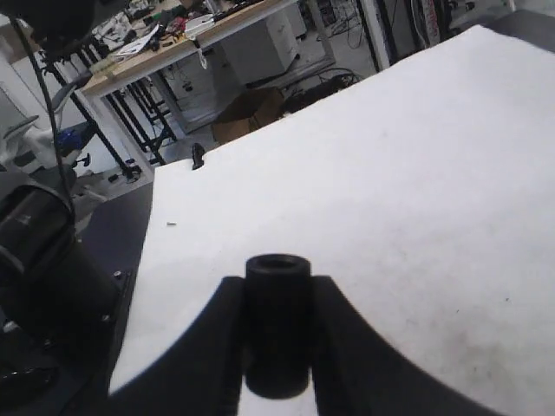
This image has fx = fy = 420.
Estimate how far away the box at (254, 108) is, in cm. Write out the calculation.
Real size: about 41.3 cm
Endpoints: (212, 128), (281, 96)
Size in pixels = sqrt((281 - 212)^2 + (128 - 96)^2) = 76 px
Depth = focal length * real size / size in pixels = 420 * 41.3 / 76 = 228.2 cm
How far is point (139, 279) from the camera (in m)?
0.528
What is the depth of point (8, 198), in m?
0.421
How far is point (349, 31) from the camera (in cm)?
328.1
